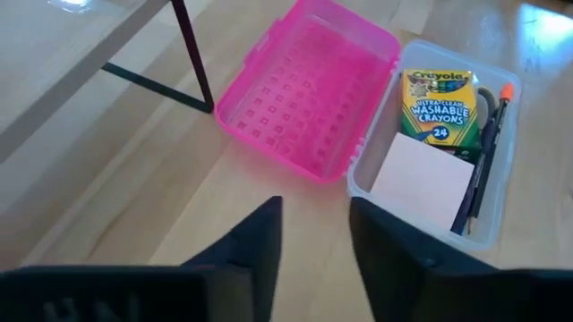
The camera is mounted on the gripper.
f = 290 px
the yellow-green crayon box at (x=437, y=105) z distance from camera (mm): 295
deeper of pixel (x=434, y=20) and pixel (x=252, y=112): pixel (x=434, y=20)
pixel (x=432, y=25) or pixel (x=112, y=101) nearer camera: pixel (x=112, y=101)
farther object (pixel (x=170, y=92) | pixel (x=27, y=81)): pixel (x=170, y=92)
pixel (x=164, y=69) depth estimate (mm): 342
pixel (x=164, y=69)–the yellow-green crayon box at (x=437, y=105) distance (mm): 308
